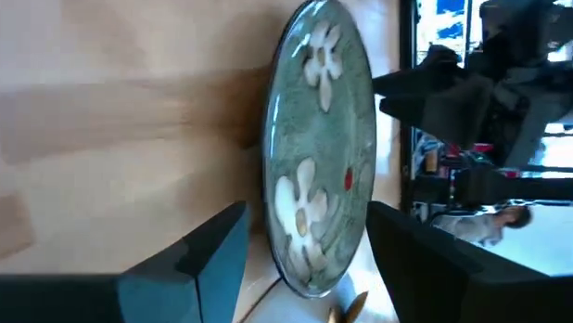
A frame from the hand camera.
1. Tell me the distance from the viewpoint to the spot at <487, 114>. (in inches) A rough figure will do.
About 9 in.
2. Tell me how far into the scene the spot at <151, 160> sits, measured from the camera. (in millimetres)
About 115 mm.
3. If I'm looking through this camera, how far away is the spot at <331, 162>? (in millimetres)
About 246 mm.
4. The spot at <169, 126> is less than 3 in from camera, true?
No.
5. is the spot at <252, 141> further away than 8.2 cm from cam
Yes.
